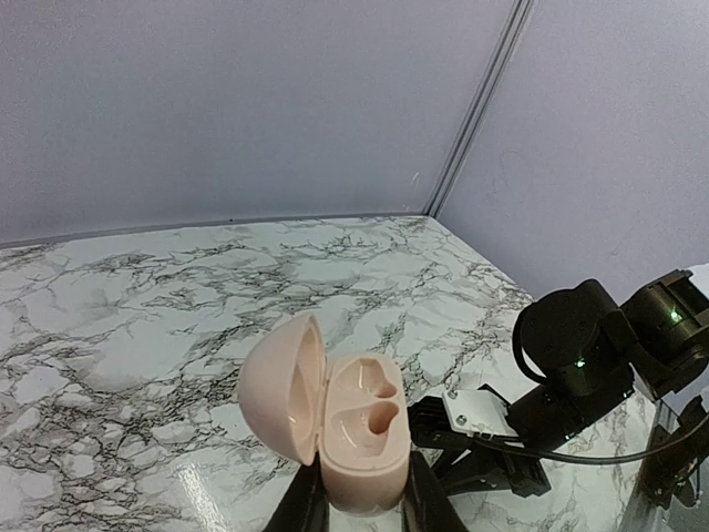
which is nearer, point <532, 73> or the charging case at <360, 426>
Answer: I'd say the charging case at <360, 426>.
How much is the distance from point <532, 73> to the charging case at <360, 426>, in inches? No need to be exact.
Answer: Somewhere around 35 in.
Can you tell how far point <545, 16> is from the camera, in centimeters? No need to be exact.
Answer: Estimated at 66 cm.
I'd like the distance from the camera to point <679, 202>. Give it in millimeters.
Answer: Estimated at 532 mm.
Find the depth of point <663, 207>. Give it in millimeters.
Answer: Somewhere near 560 mm.
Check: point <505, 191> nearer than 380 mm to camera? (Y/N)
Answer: N
